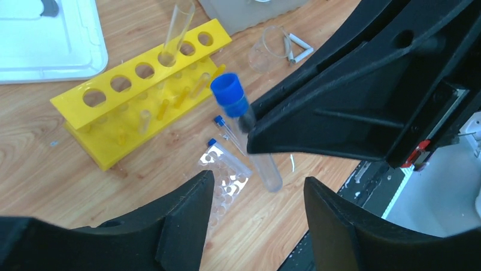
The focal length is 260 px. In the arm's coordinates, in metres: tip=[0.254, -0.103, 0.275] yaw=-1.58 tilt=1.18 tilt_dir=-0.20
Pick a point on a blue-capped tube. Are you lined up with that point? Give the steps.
Blue-capped tube: pixel (226, 88)
Spot straight below the gripper: (182, 201)
Offset right in the picture ≈ -0.034 m (measured parallel to the ground, though from here the point appears right of the landing spot)
Offset up in the picture ≈ 0.028 m
Picture right, in the arm's axes = (cos(yaw), sin(yaw)) = (cos(-1.58), sin(-1.58)) = (-0.009, -1.000)
Picture up, in the arm's axes = (-sin(yaw), cos(yaw)) = (1.000, -0.009)
Move = offset right · picture right + offset up · picture up = -0.034 · (-0.009, -1.000) + 0.028 · (1.000, -0.009) = (0.028, 0.034) m
Goal = tip + move = (0.254, -0.103) + (0.028, 0.034) = (0.282, -0.069) m
Distance to move = √(0.028² + 0.034²) = 0.044 m
Lined up (within 0.02 m)? 0.044 ≥ 0.02, so no
